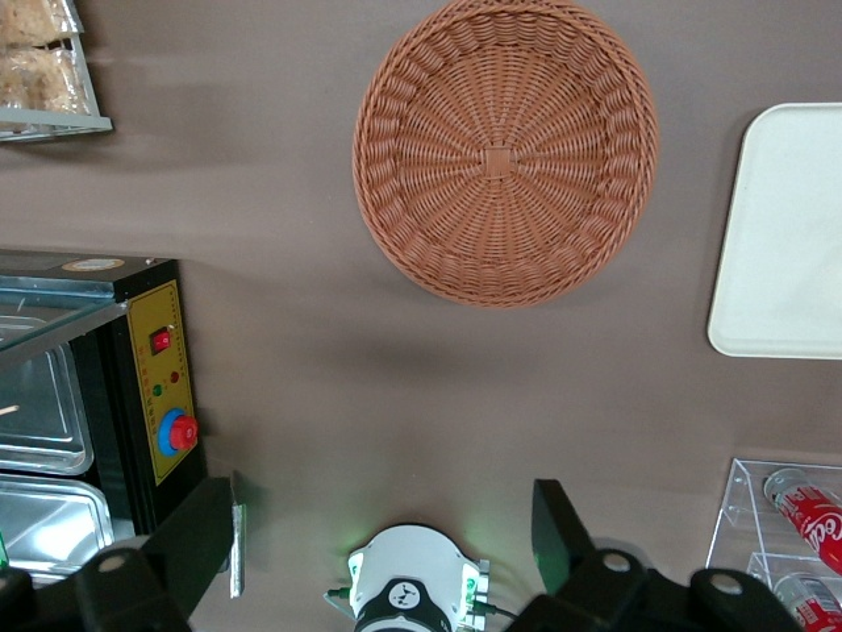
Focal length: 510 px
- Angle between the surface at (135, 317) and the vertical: 1°
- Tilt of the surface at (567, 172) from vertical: 89°
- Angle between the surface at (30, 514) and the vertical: 89°
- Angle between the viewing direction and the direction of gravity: 20°
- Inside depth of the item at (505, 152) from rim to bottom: 0.047 m
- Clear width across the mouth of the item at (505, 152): 0.275 m
